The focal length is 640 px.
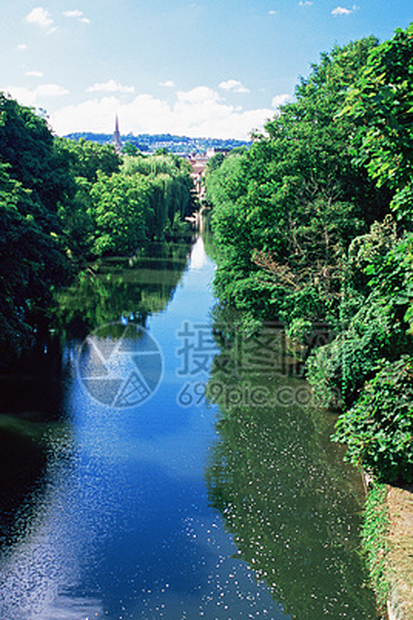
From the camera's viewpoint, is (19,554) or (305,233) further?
(305,233)

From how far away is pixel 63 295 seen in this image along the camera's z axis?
153ft

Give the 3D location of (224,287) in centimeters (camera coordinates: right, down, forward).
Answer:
(99, -121, 3593)

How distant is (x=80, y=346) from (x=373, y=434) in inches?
1020

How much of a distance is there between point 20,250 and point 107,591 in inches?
699

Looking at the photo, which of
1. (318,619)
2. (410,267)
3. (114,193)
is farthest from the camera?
(114,193)

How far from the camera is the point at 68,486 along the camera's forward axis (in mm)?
18389

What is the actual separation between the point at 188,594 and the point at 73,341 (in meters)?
22.7

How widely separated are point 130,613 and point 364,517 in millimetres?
7149

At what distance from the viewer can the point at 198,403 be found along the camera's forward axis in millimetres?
25583

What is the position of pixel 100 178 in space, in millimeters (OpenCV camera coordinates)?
(-9769, -12094, 60617)

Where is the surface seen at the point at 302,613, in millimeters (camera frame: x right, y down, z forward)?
(2073, 6507, 13254)

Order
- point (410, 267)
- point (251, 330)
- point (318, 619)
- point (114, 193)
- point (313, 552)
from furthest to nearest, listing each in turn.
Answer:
point (114, 193) > point (251, 330) > point (313, 552) > point (318, 619) > point (410, 267)

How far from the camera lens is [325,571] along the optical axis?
48.2ft

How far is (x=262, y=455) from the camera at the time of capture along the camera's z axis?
20914 millimetres

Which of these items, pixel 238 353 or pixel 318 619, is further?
pixel 238 353

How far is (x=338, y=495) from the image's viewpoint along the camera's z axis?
18373 mm

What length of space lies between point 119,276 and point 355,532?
40.5m

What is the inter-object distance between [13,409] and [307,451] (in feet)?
36.8

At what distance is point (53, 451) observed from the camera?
20638mm

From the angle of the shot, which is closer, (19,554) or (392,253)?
(392,253)

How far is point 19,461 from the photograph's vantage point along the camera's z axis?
19782 mm

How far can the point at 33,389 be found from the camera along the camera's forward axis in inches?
1048
